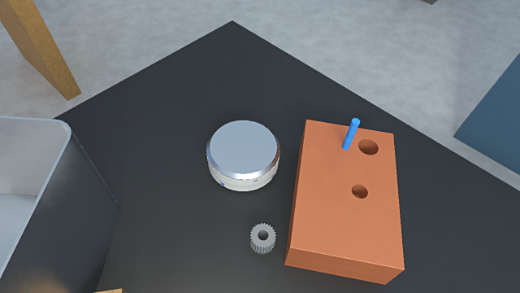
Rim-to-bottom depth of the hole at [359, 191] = 0.8 inches
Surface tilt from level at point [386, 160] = 0 deg
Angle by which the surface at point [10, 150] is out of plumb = 0 deg
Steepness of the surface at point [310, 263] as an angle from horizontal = 90 deg
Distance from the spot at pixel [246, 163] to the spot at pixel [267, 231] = 3.0 inches
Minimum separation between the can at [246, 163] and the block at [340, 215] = 0.9 inches
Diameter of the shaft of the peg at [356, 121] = 0.3 inches
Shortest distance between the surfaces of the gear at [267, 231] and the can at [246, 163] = 1.8 inches
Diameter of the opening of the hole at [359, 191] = 0.7 inches
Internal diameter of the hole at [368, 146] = 0.9 inches
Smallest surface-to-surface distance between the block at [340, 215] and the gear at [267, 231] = 0.5 inches
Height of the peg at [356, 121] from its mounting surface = 1.7 inches
